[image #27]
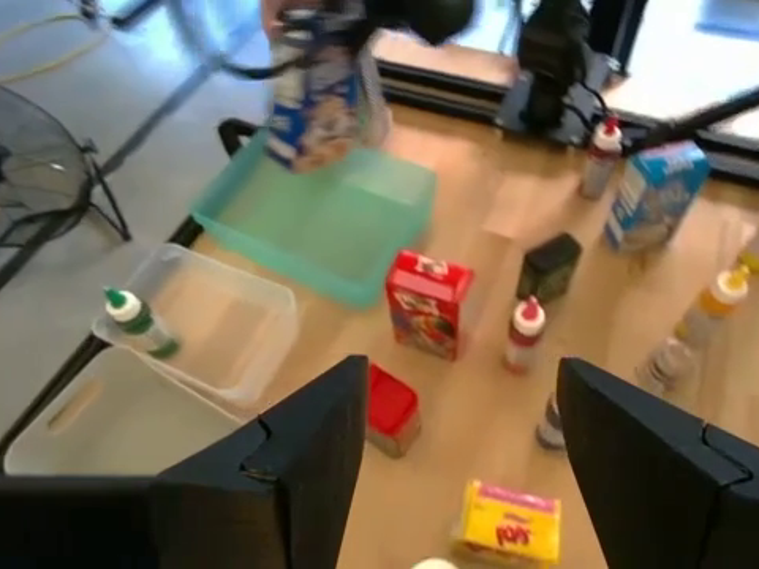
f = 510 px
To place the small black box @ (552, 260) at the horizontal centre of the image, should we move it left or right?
Left.
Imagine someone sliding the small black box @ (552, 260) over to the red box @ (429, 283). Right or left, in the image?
Left.
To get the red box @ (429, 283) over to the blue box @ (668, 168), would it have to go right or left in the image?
Right.
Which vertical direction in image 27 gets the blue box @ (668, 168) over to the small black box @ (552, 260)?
Down.
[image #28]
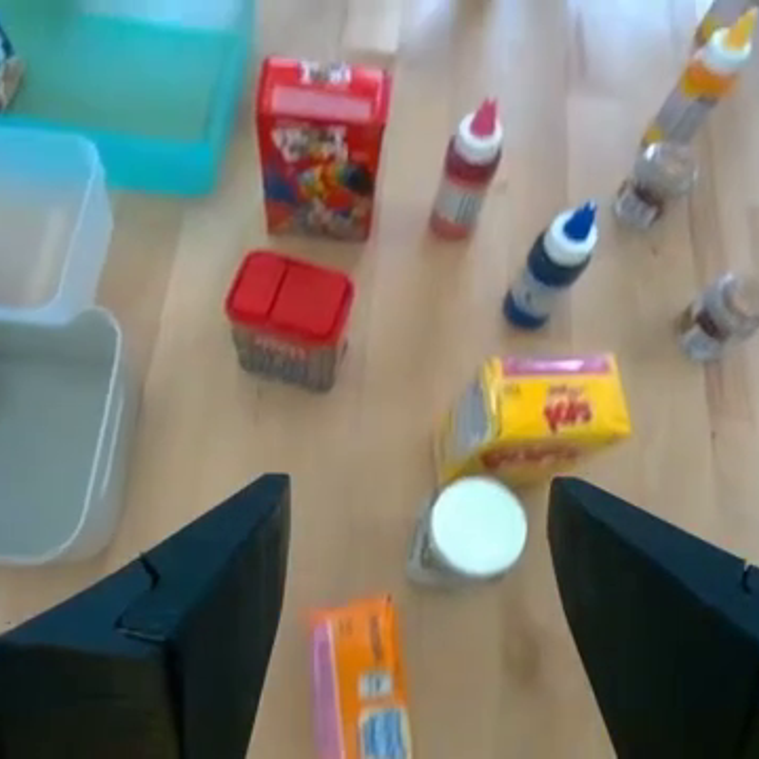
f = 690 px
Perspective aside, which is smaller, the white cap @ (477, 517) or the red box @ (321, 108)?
The white cap.
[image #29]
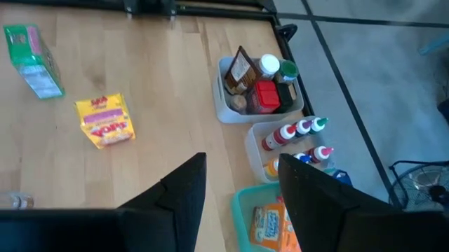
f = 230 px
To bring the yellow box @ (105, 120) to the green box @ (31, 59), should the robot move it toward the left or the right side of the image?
Left.
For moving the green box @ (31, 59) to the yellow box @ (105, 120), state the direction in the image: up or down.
Down.
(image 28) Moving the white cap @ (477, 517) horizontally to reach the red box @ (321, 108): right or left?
Left.
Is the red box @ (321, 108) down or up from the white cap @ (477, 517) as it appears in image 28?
Up.
